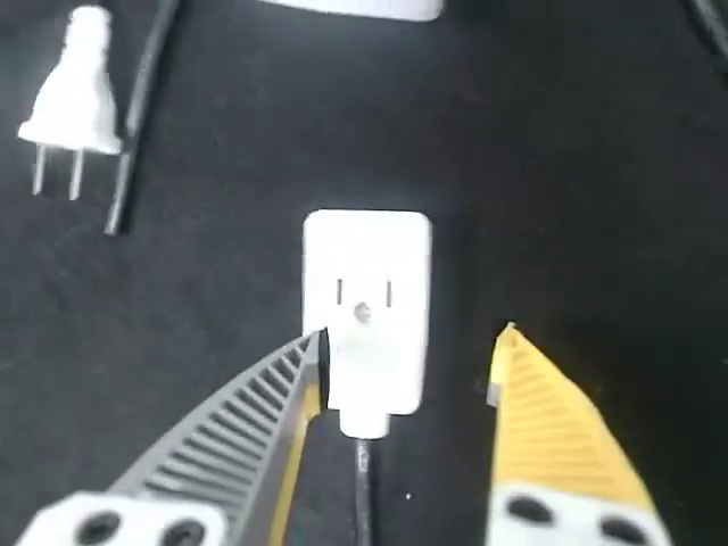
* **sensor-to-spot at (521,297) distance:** 13.9 centimeters.
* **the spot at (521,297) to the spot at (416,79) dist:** 6.4 centimeters.
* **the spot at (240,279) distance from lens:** 14.8 centimeters.
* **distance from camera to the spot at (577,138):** 13.3 centimeters.
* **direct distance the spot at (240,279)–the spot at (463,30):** 9.0 centimeters.
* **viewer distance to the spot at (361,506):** 14.9 centimeters.
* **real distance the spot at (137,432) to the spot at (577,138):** 14.9 centimeters.
